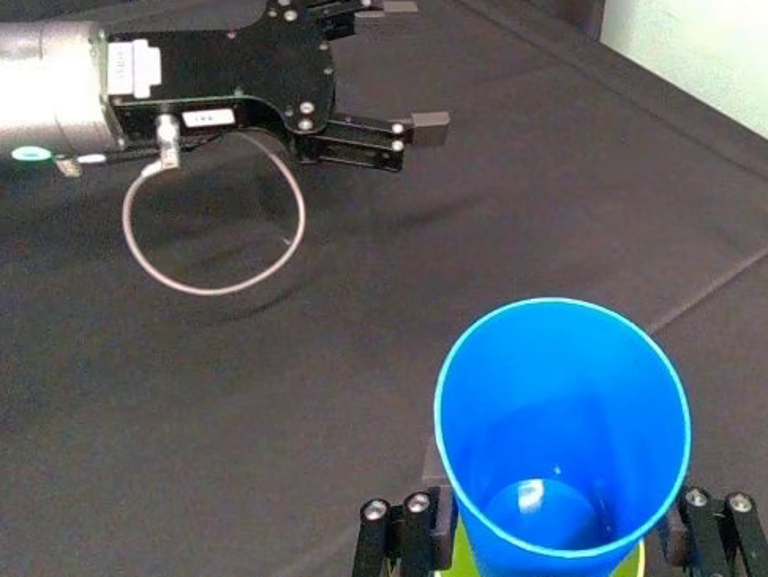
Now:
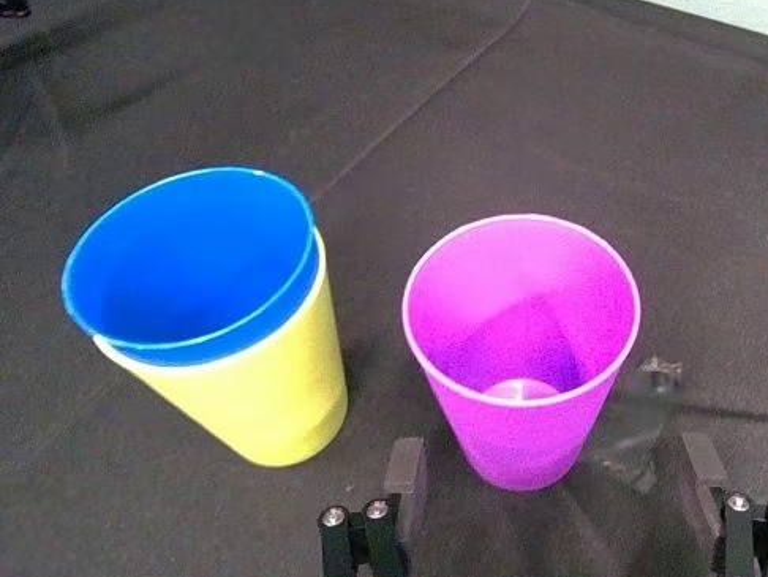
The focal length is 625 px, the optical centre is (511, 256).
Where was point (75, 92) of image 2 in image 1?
[386, 196]
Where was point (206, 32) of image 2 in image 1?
[502, 162]
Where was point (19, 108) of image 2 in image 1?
[341, 200]
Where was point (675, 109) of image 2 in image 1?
out of view
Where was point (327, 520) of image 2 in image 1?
on the gripper
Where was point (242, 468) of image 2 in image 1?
out of view
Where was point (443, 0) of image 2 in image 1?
[726, 185]
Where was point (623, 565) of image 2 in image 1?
out of view
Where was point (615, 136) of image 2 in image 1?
out of view
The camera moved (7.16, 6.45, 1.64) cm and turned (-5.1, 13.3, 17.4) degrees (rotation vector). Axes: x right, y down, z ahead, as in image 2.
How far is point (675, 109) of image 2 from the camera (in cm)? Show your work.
Match in image 1: out of view, so can't triangulate
Depth ≈ 36.1 cm
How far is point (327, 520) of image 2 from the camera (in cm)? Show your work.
Match in image 1: it moves with the camera, so can't triangulate
Depth ≈ 14.9 cm
